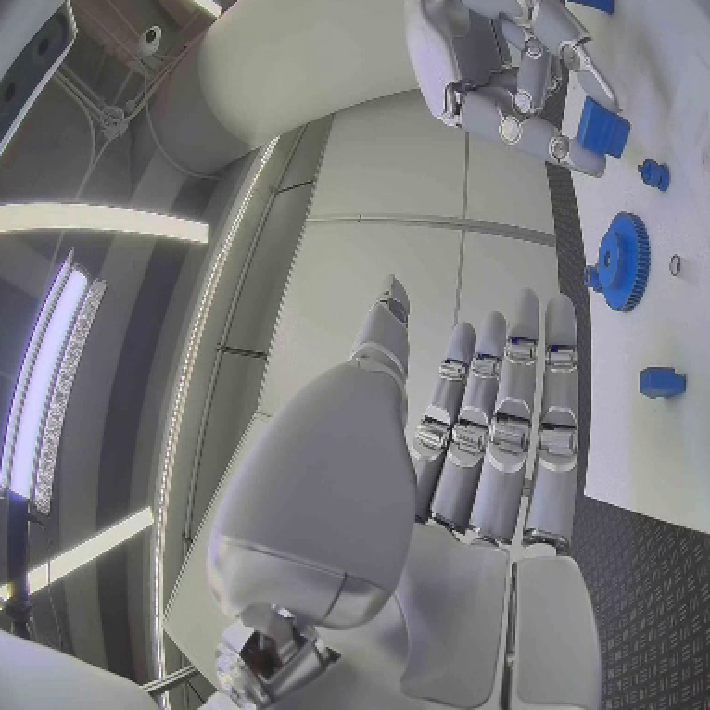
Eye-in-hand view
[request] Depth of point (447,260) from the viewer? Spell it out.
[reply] one hundred one centimetres
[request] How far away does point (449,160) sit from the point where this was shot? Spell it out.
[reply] one hundred ten centimetres
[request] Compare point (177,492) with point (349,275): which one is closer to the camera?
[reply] point (349,275)
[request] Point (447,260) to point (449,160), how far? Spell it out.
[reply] forty-nine centimetres
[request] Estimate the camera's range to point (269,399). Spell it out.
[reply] one hundred twenty-five centimetres
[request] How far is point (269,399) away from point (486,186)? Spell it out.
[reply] one hundred thirty-six centimetres
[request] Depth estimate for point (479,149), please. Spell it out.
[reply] one hundred four centimetres
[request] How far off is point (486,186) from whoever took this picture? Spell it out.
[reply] ninety-nine centimetres
